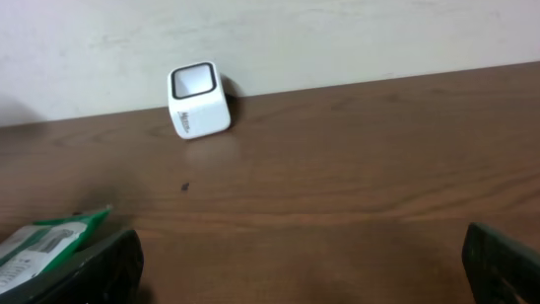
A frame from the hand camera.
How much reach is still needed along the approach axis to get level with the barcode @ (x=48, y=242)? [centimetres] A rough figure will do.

16 centimetres

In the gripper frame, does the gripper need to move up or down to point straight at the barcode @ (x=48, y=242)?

down

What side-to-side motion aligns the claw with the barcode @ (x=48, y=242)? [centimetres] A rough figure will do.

24 centimetres to the left

